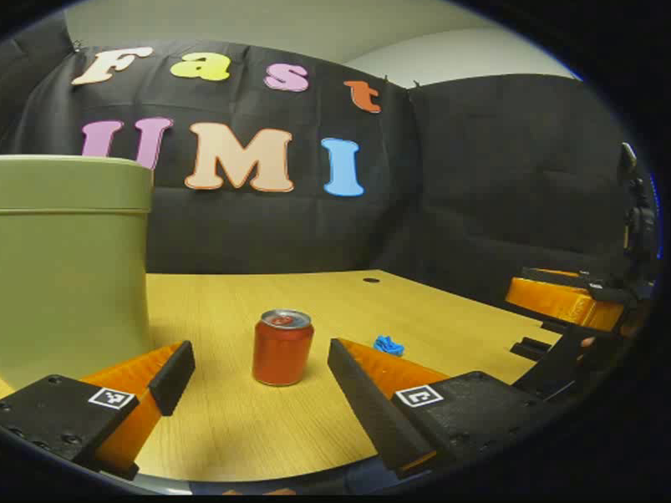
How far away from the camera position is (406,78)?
5.238 ft

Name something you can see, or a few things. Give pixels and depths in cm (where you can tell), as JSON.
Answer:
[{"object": "red metal pop can", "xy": [282, 348]}, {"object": "light wooden desktop", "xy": [246, 432], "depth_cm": 17.8}, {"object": "small blue crumpled paper", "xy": [389, 346]}]

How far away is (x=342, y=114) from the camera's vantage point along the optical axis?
37.91 inches

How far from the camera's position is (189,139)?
0.659 metres

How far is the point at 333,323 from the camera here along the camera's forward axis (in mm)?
490

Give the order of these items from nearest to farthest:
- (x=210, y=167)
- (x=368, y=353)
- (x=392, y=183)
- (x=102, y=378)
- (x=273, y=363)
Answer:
(x=102, y=378) < (x=368, y=353) < (x=273, y=363) < (x=210, y=167) < (x=392, y=183)

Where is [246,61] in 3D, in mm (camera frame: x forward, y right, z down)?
(823, -310, -948)

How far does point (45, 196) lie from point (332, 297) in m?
0.626

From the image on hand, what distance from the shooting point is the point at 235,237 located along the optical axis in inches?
30.40

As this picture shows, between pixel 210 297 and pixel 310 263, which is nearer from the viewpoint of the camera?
pixel 210 297

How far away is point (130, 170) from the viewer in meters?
0.148

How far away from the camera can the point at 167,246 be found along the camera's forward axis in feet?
2.214

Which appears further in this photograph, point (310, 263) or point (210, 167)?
point (310, 263)

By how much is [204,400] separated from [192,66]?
1.218m

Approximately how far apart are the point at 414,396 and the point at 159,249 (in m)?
0.810

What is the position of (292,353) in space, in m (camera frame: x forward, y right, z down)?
(0.253, -0.039, 0.121)

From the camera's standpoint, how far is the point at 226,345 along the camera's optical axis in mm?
338

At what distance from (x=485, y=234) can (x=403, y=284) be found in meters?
0.368
